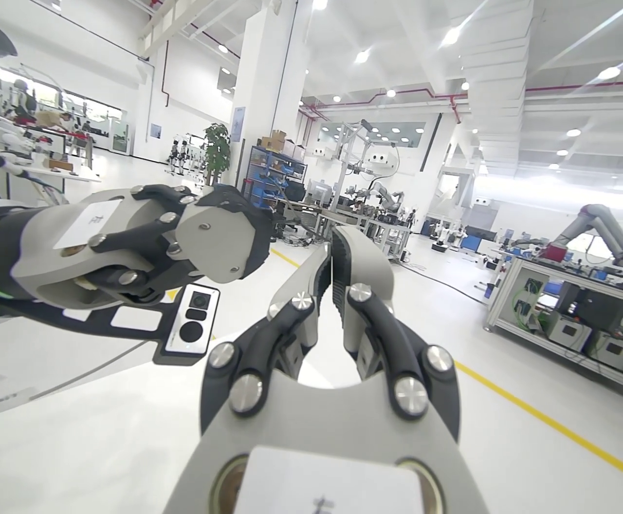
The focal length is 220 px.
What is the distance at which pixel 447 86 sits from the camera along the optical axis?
5079mm

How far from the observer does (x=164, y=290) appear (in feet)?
0.40

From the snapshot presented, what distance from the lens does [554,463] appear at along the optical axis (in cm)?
118.6

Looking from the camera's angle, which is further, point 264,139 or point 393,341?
point 264,139

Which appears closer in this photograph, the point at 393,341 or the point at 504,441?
the point at 393,341

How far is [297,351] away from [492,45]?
5229 millimetres

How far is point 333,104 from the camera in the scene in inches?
266.83

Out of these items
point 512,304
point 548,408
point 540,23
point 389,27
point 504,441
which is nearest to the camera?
point 504,441

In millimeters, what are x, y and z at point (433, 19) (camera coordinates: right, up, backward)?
(1730, 3704, -3633)

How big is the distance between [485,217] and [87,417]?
783.8 centimetres

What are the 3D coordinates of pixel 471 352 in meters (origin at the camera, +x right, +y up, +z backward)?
(1.330, -1.056, -2.040)

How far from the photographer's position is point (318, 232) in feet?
14.89

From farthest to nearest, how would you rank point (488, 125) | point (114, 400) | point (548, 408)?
point (488, 125), point (548, 408), point (114, 400)

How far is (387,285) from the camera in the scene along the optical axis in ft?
0.31

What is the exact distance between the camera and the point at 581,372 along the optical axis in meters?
2.21

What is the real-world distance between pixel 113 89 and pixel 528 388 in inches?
362.89

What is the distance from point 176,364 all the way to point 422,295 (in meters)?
3.39

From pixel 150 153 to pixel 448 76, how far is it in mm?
7649

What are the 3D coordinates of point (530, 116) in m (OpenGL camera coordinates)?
(4.487, 2.783, -4.862)

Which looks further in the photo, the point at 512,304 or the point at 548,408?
the point at 512,304

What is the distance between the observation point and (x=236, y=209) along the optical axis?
123mm

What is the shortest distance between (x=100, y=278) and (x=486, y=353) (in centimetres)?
278.0

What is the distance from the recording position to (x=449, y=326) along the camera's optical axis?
7.964 feet
